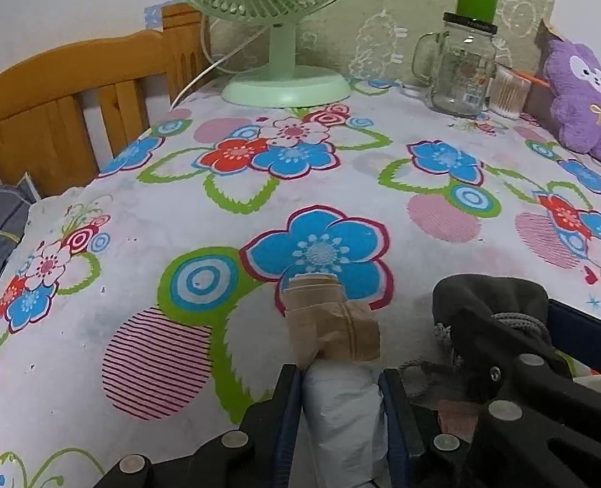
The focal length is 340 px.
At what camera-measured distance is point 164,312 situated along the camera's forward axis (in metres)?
0.16

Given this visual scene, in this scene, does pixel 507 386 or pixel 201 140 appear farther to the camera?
pixel 201 140

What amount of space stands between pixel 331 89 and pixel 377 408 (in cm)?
40.0

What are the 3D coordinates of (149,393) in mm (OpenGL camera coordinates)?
(-68, -63, -129)

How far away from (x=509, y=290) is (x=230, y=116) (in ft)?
1.11

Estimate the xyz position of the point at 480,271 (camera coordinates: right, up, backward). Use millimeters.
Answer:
(107, -14, -184)

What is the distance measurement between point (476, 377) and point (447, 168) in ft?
0.74

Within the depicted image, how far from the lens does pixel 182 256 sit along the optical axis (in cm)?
19.3

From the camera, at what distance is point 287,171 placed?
0.868 ft

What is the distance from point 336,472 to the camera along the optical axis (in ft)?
0.27

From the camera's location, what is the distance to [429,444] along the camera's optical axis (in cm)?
6.7

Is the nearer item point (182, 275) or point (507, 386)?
point (507, 386)

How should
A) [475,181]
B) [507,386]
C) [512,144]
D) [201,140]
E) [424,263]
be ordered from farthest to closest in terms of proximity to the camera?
1. [512,144]
2. [201,140]
3. [475,181]
4. [424,263]
5. [507,386]

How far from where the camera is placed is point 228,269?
0.18m

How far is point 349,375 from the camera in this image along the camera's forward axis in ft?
0.35

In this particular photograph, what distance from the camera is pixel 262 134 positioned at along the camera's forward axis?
323mm

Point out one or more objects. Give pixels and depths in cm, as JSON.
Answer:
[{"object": "flowered tablecloth", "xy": [278, 178], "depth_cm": 25.6}]

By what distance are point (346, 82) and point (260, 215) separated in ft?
1.04
